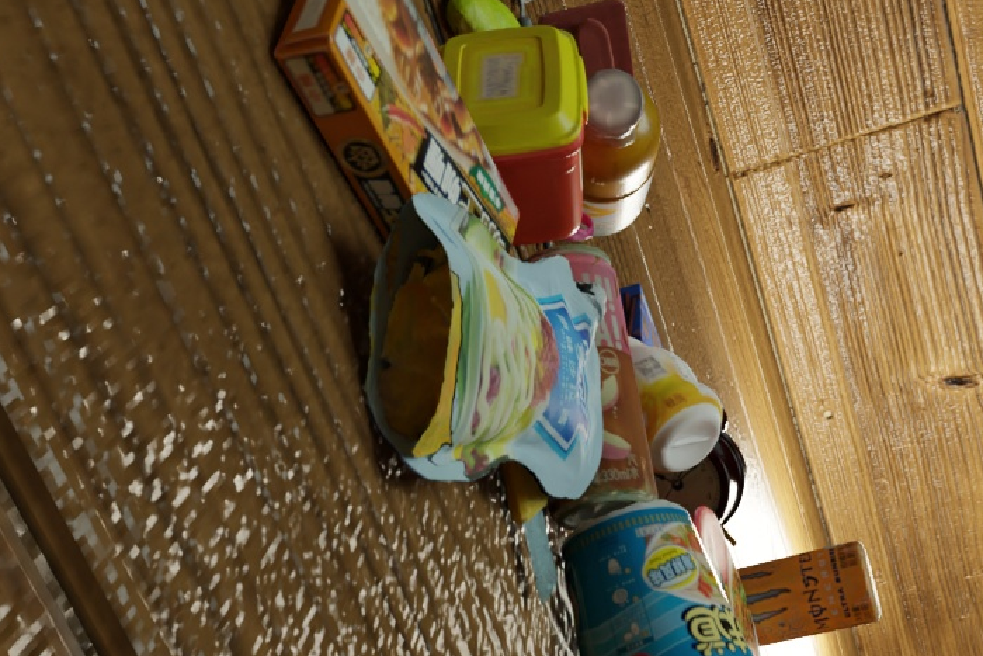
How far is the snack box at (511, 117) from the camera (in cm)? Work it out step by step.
Edges: (489, 30), (569, 238)
Actual span ≈ 11.0 cm
Apparent span = sqrt((569 - 489)^2 + (238 - 30)^2) = 223 px
Focal length ≈ 1290 px
Distance from the camera = focal length * actual span / apparent span = 1290 * 11.0 / 223 = 63.6 cm
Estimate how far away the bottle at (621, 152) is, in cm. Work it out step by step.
Edges: (622, 69), (608, 235)
Actual span ≈ 10.3 cm
Apparent span = sqrt((622 - 608)^2 + (235 - 69)^2) = 167 px
Distance from the camera = focal length * actual span / apparent span = 1290 * 10.3 / 167 = 79.6 cm
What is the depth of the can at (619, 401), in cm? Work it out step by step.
Edges: (581, 243), (606, 514)
Actual span ≈ 14.6 cm
Apparent span = sqrt((606 - 581)^2 + (514 - 243)^2) = 272 px
Distance from the camera = focal length * actual span / apparent span = 1290 * 14.6 / 272 = 69.2 cm
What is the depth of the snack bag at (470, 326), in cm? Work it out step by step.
Edges: (439, 196), (439, 482)
Actual span ≈ 12.2 cm
Apparent span = 482 - 196 = 286 px
Distance from the camera = focal length * actual span / apparent span = 1290 * 12.2 / 286 = 55.0 cm
